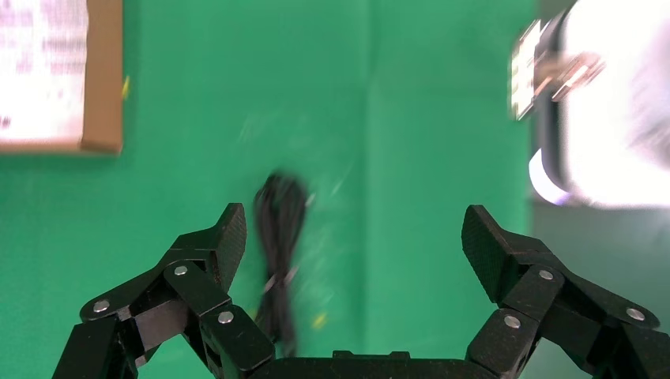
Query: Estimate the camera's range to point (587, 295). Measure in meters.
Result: 0.097
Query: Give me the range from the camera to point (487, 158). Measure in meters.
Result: 0.337
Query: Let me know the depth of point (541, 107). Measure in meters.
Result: 0.339
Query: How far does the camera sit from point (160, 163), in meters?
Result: 0.341
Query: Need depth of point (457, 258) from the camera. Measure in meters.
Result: 0.333
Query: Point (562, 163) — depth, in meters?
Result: 0.339
